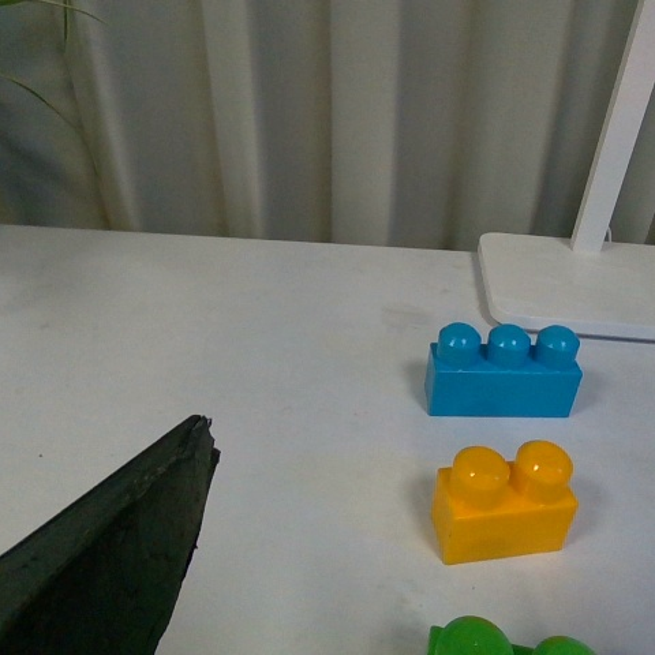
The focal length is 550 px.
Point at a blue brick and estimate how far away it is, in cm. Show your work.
Position in the image: (508, 375)
Edge pixels: (428, 369), (582, 371)
Apparent span = √((582 − 428)² + (371 − 369)²) = 154 px
Actual span ≈ 10.0 cm
Distance = focal length × actual span / apparent span = 550 × 10.0 / 154 = 35.7 cm
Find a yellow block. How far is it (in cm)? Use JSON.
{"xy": [498, 508], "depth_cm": 25.7}
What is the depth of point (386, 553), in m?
0.280
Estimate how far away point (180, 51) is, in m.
0.562
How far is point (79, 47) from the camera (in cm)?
53.6
